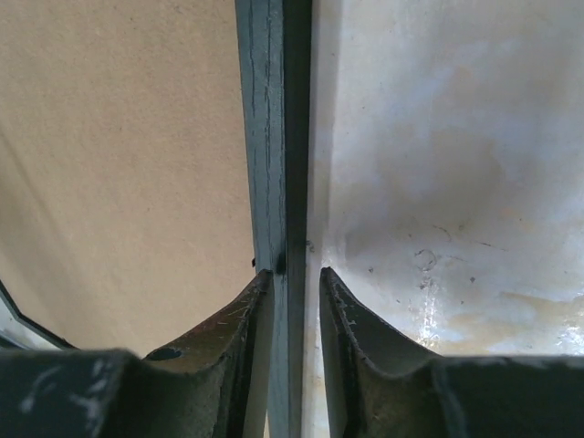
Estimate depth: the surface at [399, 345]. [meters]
around 0.078 meters
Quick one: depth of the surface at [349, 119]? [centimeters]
around 12.0 centimeters
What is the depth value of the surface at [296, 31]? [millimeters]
around 110 millimeters
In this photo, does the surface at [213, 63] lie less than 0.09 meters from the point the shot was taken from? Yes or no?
no
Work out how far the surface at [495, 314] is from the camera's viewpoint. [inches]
around 5.1 inches
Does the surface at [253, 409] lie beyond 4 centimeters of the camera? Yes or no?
yes
